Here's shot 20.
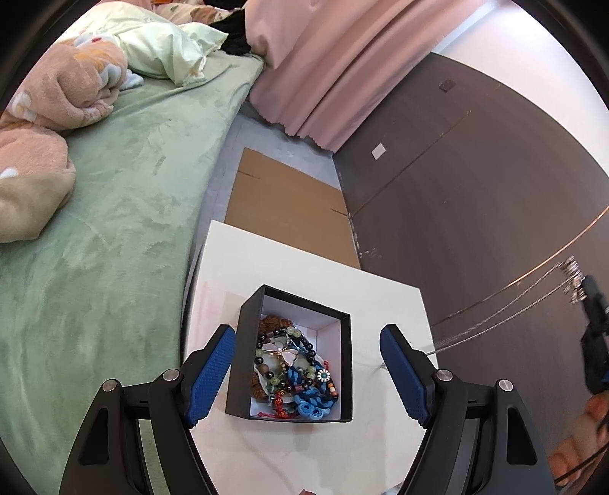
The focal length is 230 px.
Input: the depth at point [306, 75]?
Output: 108.6 cm
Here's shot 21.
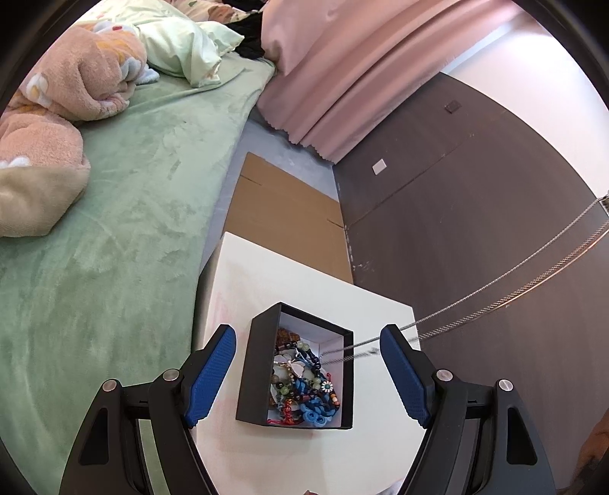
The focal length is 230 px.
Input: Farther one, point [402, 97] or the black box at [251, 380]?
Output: point [402, 97]
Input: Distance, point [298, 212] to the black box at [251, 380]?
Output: 106.5 cm
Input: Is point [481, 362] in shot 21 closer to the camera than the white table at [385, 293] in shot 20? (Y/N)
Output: N
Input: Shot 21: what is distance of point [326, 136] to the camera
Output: 146.2 cm
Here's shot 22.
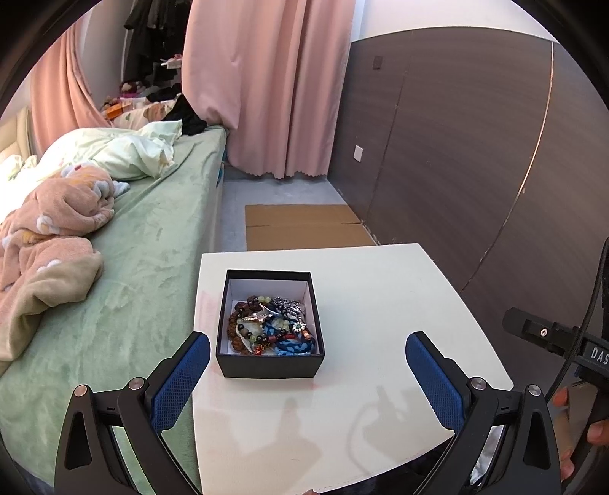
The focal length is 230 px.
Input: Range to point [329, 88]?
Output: 124.9 cm
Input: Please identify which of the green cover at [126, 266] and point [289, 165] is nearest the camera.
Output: the green cover at [126, 266]
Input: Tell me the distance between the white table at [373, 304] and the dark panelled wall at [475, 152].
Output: 68.4 cm
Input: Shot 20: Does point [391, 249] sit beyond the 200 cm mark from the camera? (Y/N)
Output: N
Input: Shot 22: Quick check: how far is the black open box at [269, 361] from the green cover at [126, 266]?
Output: 31.7 cm
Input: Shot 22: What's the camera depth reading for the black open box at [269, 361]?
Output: 20.8 cm
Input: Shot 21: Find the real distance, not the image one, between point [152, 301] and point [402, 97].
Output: 172.3 cm
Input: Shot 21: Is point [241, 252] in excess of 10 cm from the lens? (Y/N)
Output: Y
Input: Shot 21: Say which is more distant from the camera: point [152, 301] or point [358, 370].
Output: point [358, 370]
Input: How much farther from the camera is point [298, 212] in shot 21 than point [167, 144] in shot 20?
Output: 89.7 cm
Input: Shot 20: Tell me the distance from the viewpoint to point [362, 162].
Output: 135.9 cm
